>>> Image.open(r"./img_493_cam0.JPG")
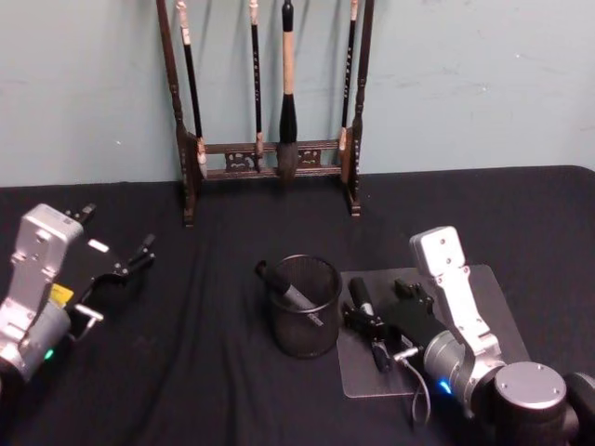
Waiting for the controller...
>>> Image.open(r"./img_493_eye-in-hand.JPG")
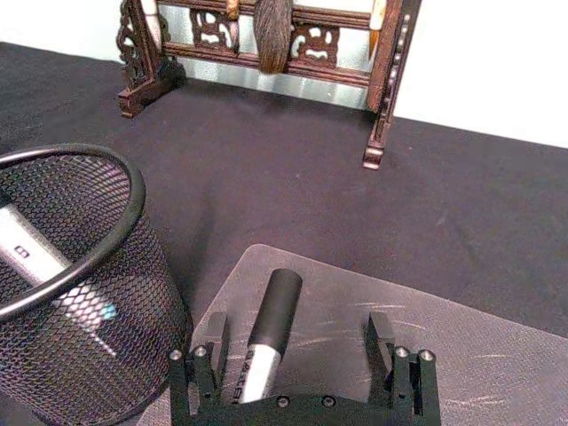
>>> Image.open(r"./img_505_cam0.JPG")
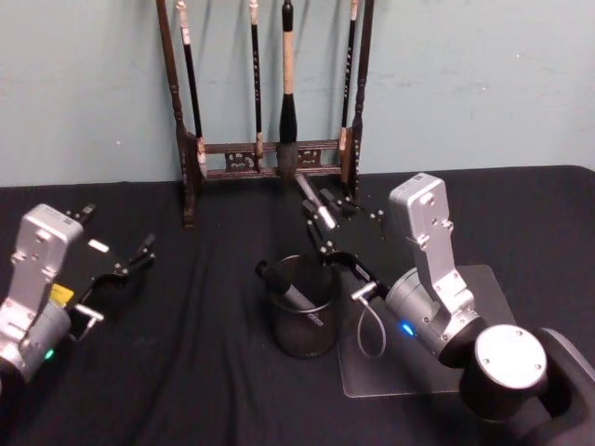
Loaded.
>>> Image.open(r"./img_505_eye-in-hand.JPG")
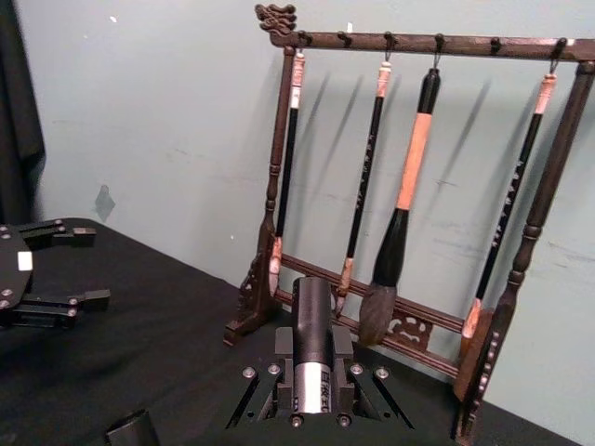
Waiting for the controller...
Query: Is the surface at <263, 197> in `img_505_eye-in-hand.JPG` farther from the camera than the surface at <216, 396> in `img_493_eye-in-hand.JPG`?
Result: Yep
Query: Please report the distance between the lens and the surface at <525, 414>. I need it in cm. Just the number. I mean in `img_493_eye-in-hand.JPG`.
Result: 16.0
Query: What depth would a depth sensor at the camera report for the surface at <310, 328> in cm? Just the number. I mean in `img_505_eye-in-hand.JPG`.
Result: 15.3
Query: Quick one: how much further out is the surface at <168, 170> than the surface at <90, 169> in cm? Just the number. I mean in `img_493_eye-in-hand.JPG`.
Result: 14.2
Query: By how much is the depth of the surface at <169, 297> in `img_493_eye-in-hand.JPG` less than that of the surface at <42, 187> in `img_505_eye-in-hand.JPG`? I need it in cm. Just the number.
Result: 69.6
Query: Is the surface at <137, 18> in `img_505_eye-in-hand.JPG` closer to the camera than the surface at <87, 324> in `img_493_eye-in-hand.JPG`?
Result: Nope
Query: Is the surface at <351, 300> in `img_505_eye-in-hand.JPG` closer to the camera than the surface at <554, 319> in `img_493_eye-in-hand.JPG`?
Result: Nope
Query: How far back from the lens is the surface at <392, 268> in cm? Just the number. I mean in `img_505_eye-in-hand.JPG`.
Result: 32.8
